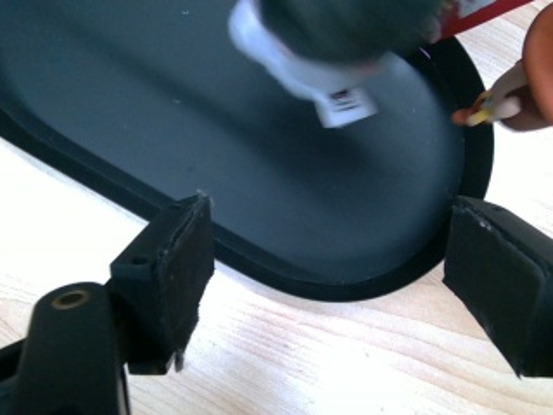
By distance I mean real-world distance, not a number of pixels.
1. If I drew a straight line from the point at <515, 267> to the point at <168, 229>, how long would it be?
Just about 7.4 cm.
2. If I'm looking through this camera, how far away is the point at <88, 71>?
It's about 21.0 cm away.
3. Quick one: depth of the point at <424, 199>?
It's about 20.7 cm away.
